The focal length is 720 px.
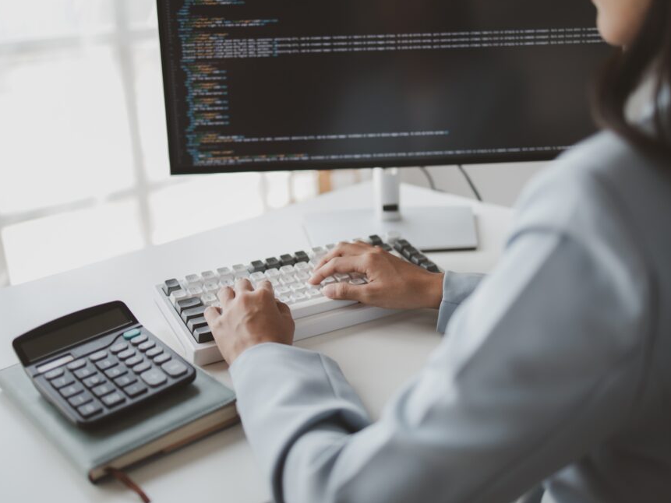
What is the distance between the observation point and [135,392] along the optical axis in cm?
69

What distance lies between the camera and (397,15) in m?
1.02

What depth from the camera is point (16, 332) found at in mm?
899

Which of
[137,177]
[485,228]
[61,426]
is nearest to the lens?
[61,426]

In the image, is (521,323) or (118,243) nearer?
(521,323)

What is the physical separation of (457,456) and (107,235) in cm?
165

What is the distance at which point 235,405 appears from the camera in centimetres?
71

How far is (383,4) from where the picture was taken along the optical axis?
1.01 m

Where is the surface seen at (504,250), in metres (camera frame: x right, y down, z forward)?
(0.11, 0.00, 0.48)

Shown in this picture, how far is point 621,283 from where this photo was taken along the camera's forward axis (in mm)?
408

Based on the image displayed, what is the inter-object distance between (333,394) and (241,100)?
0.53 meters

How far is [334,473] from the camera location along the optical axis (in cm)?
52

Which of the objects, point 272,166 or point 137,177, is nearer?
point 272,166

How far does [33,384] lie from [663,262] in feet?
1.93

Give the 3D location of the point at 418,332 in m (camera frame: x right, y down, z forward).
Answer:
(0.10, 0.10, 0.89)

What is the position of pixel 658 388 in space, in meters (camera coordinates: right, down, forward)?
(0.20, 0.08, 0.45)

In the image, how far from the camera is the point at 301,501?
0.54m

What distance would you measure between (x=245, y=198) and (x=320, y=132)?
3.85 feet

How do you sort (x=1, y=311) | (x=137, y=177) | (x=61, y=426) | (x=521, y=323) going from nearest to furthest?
(x=521, y=323) → (x=61, y=426) → (x=1, y=311) → (x=137, y=177)

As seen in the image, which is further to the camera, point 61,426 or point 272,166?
point 272,166

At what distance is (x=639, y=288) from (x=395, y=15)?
2.34 ft

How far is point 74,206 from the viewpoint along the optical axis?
1.85 meters

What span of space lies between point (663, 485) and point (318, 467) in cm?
25
